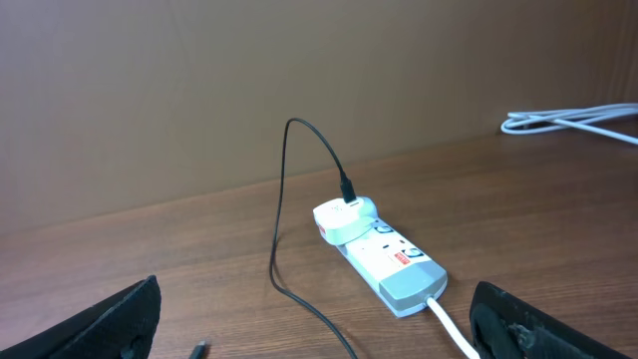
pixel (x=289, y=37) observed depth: 55 centimeters.
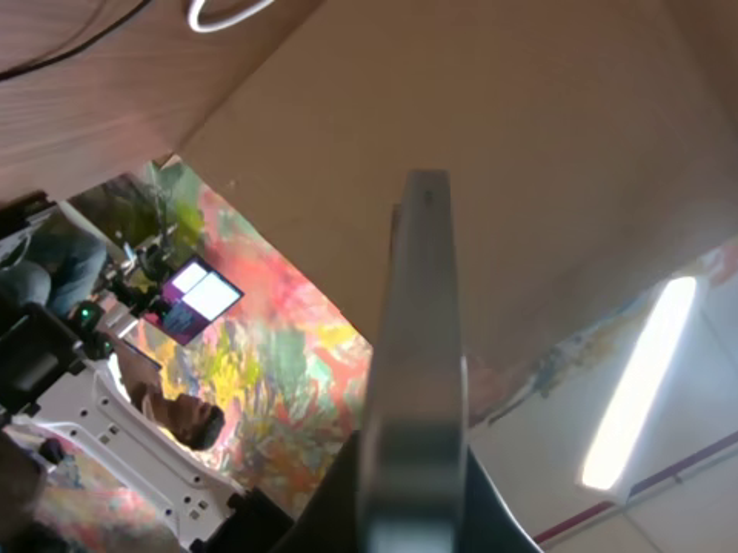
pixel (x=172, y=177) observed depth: 251 centimeters.
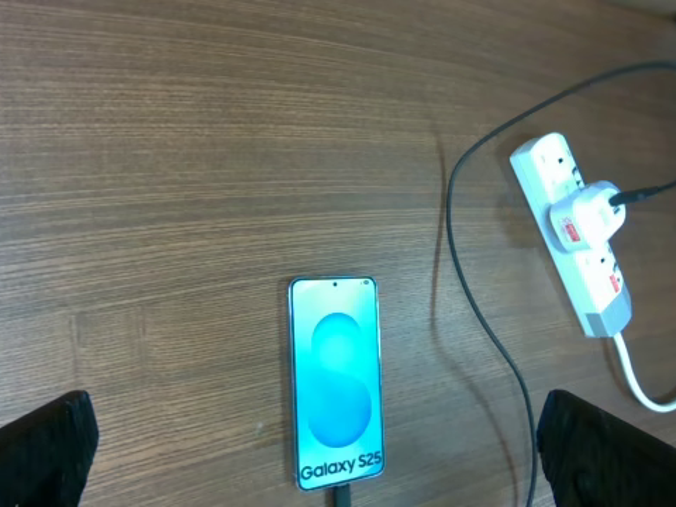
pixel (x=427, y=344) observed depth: 38 centimeters.
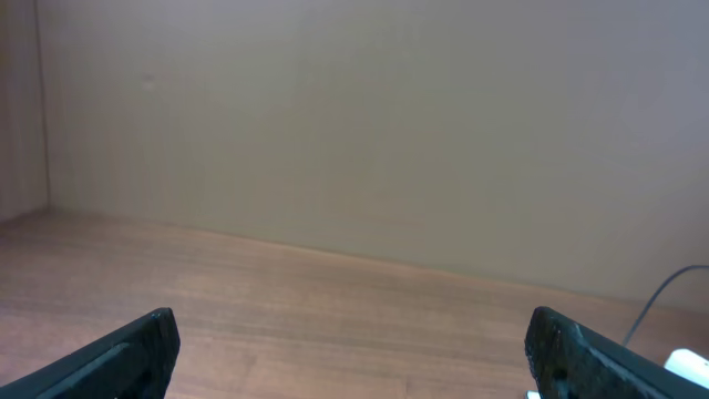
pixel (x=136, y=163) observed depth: 64 centimeters.
